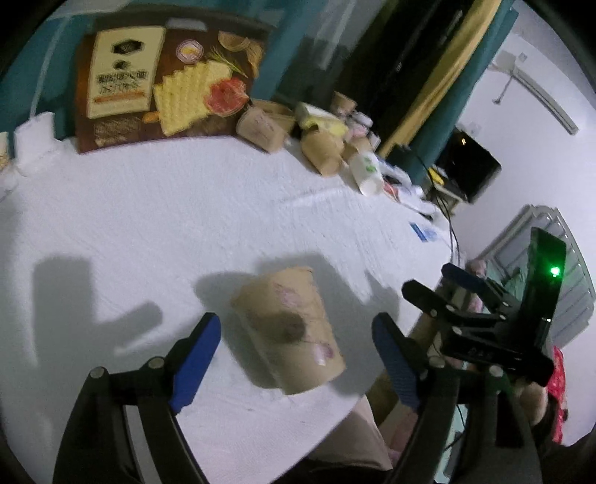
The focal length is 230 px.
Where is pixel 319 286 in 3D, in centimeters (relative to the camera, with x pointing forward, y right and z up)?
(26.0, 2.8, -3.8)

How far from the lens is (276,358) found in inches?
5.75

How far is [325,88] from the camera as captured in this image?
3.497ft

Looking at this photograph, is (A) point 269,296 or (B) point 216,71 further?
(B) point 216,71

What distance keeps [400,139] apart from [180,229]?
107.1 cm

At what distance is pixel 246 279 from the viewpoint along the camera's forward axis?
0.747 ft

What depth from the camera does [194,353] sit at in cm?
8.4

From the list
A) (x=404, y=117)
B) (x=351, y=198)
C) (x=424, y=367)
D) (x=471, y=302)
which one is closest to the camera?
(x=424, y=367)

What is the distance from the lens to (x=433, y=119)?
833 millimetres

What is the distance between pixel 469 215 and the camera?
1621 millimetres

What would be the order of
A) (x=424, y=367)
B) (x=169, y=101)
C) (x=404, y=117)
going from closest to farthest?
(x=424, y=367) < (x=169, y=101) < (x=404, y=117)

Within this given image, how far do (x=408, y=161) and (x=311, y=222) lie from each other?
984mm

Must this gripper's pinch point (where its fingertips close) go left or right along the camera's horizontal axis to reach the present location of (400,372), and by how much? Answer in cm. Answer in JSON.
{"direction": "right", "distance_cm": 4.4}

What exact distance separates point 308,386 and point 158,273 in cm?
16.6

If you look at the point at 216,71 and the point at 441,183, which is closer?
the point at 216,71

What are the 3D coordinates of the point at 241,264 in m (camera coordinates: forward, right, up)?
(0.237, -0.057, -0.012)

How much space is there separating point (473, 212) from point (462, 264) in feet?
1.646

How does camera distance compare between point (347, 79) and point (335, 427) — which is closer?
point (335, 427)

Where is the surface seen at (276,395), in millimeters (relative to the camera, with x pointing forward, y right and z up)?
(164, -16, -119)

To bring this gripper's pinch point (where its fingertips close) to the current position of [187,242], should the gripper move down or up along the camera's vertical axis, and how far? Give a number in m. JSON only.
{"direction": "up", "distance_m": 0.046}

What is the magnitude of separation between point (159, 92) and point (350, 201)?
0.402 m

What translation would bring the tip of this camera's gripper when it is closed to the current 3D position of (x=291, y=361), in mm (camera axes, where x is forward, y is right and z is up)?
(11, -3, -38)

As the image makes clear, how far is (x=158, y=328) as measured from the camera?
15.8 cm

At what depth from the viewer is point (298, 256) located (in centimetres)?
27.7

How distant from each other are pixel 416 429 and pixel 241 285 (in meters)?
0.198

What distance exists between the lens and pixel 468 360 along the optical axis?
109 millimetres

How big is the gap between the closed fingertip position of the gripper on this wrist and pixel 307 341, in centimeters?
3.0
